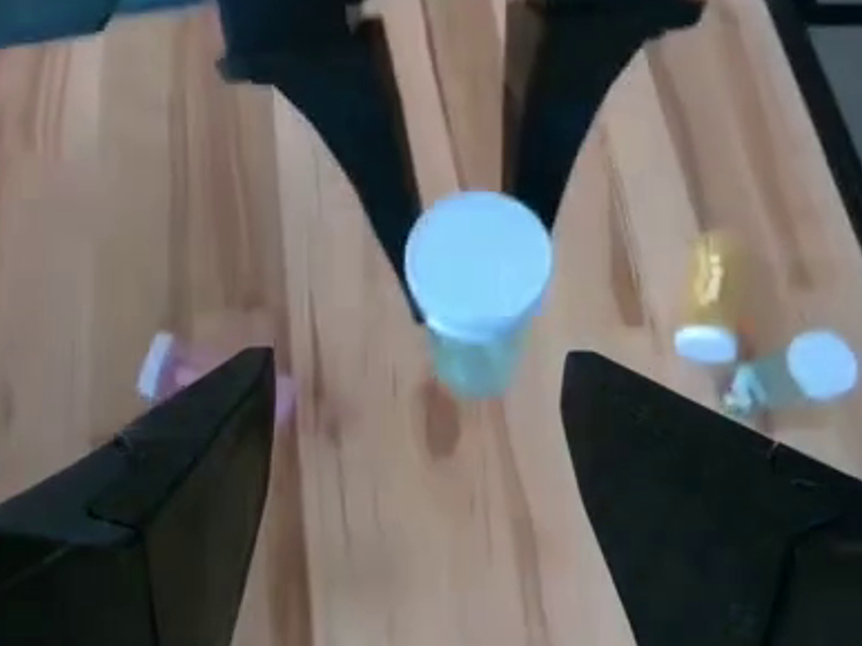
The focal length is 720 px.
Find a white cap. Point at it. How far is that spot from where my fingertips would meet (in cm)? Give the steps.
Where the fingertips would meet: at (435, 386), depth ≈ 11.0 cm
White cap: at (480, 241), depth ≈ 12.5 cm
Forward = object depth - fingertip depth = 12.5 - 11.0 = 1.5 cm
Right of the fingertips ≈ 0.9 cm
Down from the fingertips ≈ -2.2 cm
Straight-line distance = sqrt(forward^2 + right^2 + down^2) = sqrt(1.5^2 + 0.9^2 + (-2.2)^2) = 2.8 cm
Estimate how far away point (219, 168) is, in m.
0.367
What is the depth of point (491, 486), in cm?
32.5
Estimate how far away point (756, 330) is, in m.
0.374
